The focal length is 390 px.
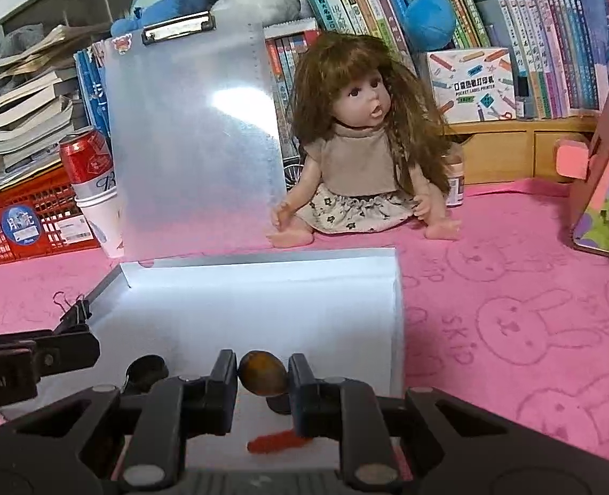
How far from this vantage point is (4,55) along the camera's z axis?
0.50 m

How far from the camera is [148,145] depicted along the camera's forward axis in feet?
1.57

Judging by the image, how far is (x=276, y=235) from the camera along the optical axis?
1.471 feet

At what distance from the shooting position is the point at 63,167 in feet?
1.62

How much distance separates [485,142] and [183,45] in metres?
0.41

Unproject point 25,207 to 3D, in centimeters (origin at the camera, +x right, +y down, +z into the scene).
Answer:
(-46.5, -7.3, 54.9)

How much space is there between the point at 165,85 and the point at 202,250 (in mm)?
225

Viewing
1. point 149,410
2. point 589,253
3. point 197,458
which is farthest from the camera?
point 589,253

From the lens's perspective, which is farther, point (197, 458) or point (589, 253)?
point (589, 253)

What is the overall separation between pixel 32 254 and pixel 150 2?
47.4 cm

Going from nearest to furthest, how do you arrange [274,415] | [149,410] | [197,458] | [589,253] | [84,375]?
1. [149,410]
2. [197,458]
3. [274,415]
4. [84,375]
5. [589,253]

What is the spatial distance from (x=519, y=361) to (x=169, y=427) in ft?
0.85

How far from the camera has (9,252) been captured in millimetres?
592

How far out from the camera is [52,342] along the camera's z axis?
15.0cm

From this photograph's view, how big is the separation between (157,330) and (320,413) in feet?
0.93

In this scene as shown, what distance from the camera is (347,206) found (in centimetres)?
47.1

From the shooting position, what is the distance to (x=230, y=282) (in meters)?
0.39

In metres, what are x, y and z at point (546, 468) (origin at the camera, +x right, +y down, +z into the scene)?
(0.043, 0.037, 0.052)

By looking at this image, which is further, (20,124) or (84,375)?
(20,124)

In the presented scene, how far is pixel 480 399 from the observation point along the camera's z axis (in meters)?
0.23

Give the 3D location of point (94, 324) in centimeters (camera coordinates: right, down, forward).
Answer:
(-21.1, 7.7, 35.7)

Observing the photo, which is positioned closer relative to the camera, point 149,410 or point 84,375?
point 149,410

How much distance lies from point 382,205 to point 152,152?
0.30 m
